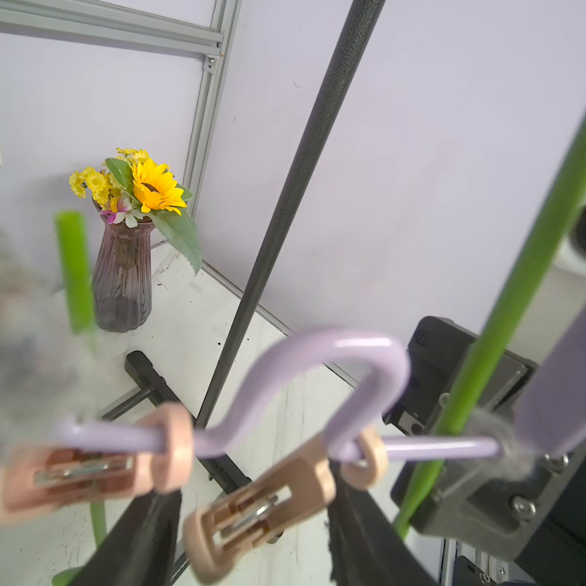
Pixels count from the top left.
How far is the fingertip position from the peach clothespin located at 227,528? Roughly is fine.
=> 16 mm
